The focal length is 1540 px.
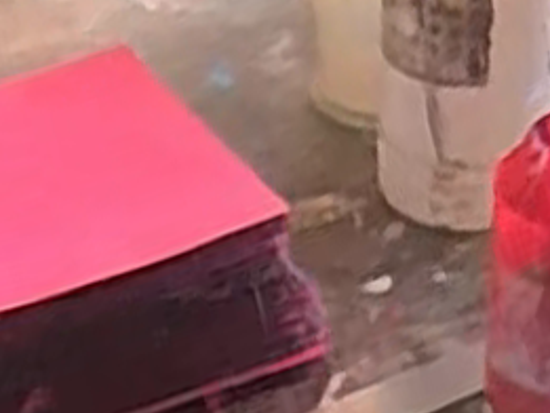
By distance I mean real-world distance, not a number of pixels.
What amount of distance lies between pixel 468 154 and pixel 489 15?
0.251 feet

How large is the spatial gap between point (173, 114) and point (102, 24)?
0.889 feet

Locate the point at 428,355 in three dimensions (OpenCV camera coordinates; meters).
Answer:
(0.064, 0.062, 0.639)

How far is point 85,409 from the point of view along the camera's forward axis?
1.915 feet

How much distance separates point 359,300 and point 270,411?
78 mm

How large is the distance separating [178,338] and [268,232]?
0.053 meters

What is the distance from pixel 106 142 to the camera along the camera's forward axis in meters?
0.634

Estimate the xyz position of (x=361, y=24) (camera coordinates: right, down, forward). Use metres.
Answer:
(0.042, -0.088, 0.746)

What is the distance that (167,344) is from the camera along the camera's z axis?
0.587m

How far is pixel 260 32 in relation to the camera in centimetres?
87.3

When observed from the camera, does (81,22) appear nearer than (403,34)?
No

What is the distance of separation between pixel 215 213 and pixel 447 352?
0.406ft

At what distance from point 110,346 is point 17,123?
0.113 m

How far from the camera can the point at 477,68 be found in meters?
0.653

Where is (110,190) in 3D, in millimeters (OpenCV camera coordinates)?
(-64, -6, 604)

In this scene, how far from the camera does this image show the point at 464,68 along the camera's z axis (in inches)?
25.82

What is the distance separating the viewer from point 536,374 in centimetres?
56.2

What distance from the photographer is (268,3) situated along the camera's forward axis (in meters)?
0.899

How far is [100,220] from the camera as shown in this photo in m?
0.585
